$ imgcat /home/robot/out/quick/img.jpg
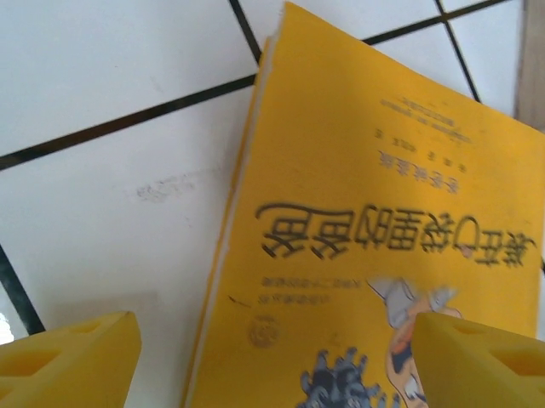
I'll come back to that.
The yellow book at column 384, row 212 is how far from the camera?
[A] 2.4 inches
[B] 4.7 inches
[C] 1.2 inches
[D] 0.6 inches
[B] 4.7 inches

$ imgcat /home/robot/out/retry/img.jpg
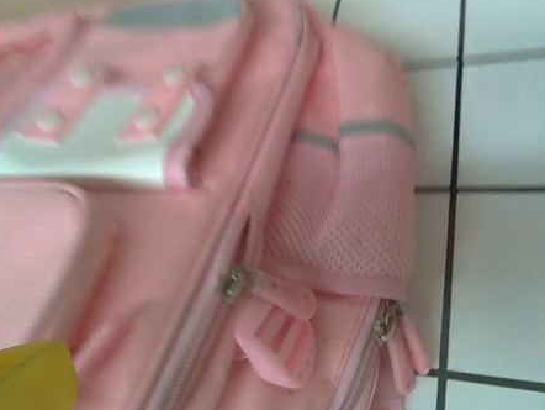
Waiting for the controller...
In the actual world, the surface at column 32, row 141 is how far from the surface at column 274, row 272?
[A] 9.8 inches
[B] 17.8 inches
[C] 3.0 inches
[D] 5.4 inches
[D] 5.4 inches

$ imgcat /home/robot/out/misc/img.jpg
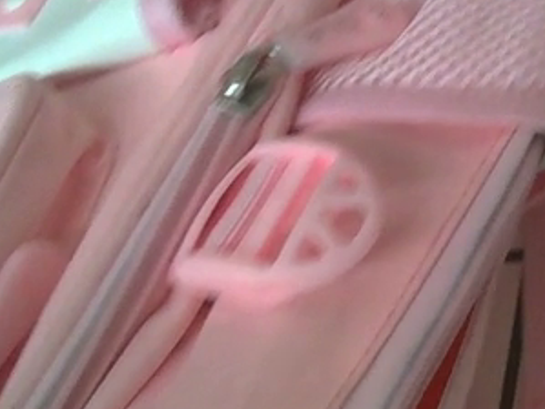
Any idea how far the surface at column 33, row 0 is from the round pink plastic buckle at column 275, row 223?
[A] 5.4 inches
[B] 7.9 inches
[A] 5.4 inches

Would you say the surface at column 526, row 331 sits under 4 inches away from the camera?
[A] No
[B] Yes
[A] No

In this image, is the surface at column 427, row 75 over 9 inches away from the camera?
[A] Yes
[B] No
[B] No

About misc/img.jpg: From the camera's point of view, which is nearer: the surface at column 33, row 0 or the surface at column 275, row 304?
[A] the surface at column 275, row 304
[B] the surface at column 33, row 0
[A] the surface at column 275, row 304

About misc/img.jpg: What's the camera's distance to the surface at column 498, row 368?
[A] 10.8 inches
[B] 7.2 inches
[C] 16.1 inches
[B] 7.2 inches

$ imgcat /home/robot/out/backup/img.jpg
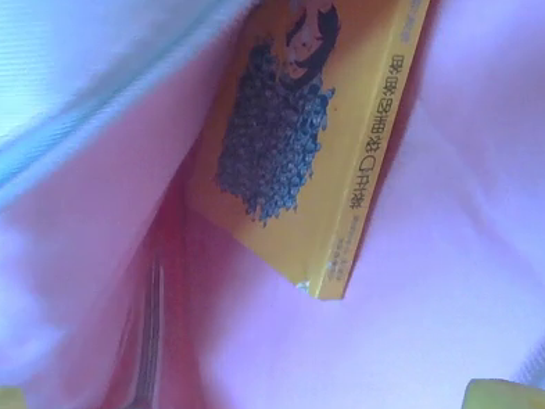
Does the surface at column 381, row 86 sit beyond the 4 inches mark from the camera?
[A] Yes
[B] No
[A] Yes

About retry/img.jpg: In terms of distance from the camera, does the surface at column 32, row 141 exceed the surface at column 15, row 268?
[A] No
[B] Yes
[B] Yes

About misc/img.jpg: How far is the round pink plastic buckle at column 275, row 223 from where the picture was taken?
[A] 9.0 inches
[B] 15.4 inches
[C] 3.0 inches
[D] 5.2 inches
[D] 5.2 inches

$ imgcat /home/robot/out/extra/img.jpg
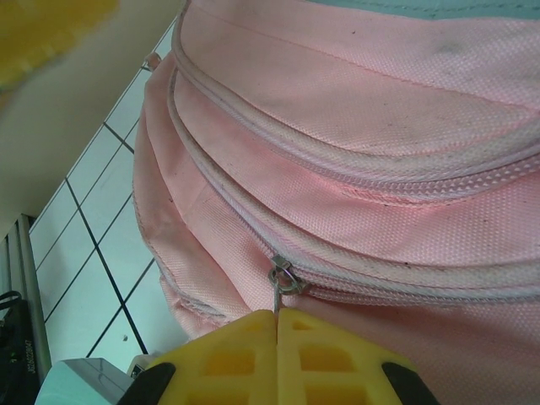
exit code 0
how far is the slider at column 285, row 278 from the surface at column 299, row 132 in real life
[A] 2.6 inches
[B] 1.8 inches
[B] 1.8 inches

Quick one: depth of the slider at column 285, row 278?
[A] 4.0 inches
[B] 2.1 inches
[A] 4.0 inches

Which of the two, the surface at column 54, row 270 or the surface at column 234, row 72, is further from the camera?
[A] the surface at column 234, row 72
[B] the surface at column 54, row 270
[B] the surface at column 54, row 270

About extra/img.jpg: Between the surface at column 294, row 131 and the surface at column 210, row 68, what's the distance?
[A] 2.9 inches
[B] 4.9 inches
[A] 2.9 inches

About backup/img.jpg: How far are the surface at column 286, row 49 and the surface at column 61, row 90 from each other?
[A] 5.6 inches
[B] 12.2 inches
[A] 5.6 inches

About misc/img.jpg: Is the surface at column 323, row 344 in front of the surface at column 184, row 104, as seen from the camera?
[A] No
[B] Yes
[B] Yes

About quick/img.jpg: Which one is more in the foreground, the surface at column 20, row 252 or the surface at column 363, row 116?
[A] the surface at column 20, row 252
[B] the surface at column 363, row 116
[A] the surface at column 20, row 252

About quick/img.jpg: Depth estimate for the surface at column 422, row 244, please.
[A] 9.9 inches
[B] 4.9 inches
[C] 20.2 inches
[B] 4.9 inches

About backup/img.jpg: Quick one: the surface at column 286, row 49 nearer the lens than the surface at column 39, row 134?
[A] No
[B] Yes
[A] No

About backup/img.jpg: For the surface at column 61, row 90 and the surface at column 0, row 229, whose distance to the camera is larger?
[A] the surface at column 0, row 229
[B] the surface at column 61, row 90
[A] the surface at column 0, row 229

